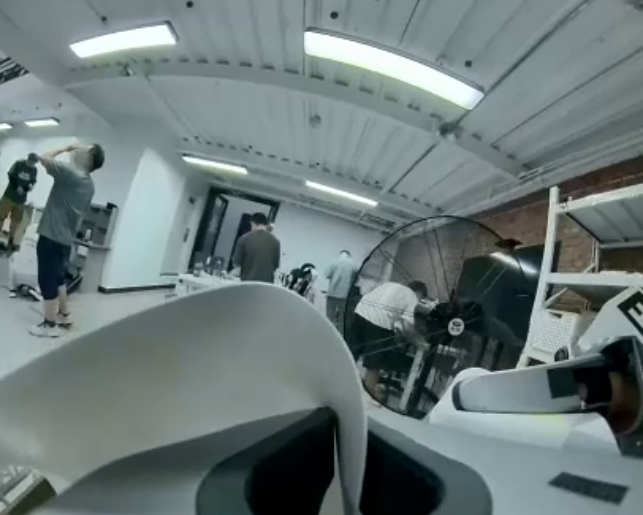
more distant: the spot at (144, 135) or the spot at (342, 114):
spot at (144, 135)
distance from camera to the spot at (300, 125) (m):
3.02
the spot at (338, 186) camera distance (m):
4.15
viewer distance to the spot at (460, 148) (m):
2.14
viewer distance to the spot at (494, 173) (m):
2.56
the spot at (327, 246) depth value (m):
5.29
